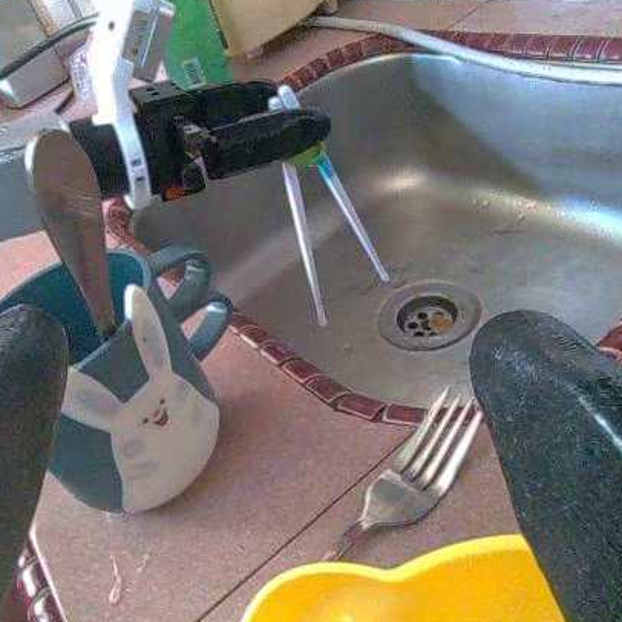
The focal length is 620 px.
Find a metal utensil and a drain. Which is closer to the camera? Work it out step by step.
Metal utensil: at (65, 184), depth ≈ 16.7 cm
Drain: at (425, 317), depth ≈ 53.0 cm
Compare the depths: 16.7 < 53.0
Closer to the camera: metal utensil
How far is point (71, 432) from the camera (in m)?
0.222
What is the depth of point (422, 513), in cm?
22.7
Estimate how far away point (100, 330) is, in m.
0.212
